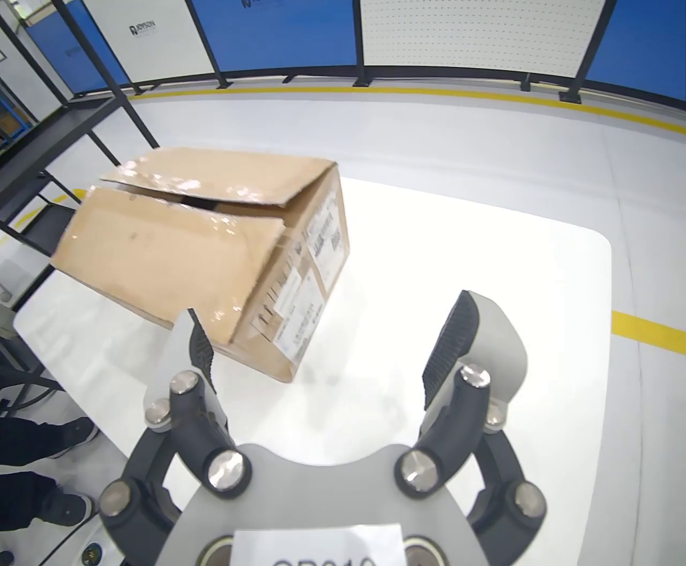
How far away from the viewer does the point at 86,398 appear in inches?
14.77

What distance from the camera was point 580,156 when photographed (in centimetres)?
129.6

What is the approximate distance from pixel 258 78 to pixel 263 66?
20.5cm

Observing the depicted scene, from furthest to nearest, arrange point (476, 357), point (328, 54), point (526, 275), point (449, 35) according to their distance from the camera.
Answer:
point (328, 54) → point (449, 35) → point (526, 275) → point (476, 357)

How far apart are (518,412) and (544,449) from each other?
0.041 m

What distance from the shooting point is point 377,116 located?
5.827 feet

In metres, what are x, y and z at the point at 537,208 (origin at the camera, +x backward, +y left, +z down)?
(-1.170, -0.944, -0.349)

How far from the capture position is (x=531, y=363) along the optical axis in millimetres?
305

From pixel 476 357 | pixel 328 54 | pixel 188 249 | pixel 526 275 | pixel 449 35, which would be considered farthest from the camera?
pixel 328 54

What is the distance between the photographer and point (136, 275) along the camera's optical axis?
25.8 centimetres

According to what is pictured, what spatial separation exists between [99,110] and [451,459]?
0.983m

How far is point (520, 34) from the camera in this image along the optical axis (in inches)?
55.72

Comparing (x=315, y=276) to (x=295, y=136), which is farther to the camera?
(x=295, y=136)

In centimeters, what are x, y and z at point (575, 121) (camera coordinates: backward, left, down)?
(-144.2, -146.0, -98.8)

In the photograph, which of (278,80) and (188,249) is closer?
(188,249)

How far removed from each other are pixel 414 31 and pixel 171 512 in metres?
2.472

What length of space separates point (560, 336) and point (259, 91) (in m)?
2.886

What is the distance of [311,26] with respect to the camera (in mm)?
1874

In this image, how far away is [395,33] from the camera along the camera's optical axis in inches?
67.50

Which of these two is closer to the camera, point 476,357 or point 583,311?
point 476,357

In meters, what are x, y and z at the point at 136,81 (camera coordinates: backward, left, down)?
(-2.739, 2.300, -2.326)

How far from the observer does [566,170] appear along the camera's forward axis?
1.264 metres

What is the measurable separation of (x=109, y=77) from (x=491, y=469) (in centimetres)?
110.5
